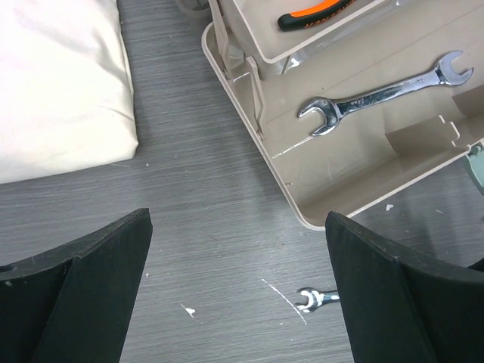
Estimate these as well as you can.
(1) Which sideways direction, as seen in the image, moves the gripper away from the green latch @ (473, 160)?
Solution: left
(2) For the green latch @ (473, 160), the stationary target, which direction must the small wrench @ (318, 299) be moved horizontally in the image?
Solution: right
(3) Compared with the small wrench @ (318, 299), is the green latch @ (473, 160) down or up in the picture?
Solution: up
